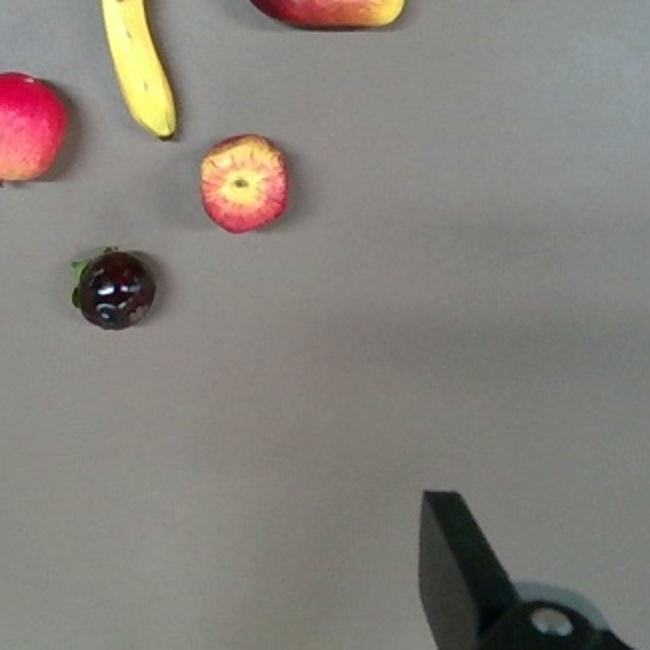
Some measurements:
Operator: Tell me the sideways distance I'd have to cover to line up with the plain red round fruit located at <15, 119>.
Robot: Left by 15 centimetres.
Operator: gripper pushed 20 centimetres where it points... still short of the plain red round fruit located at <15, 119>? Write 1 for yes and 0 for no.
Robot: 1
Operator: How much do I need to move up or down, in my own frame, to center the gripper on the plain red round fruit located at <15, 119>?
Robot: Up by 11 centimetres.
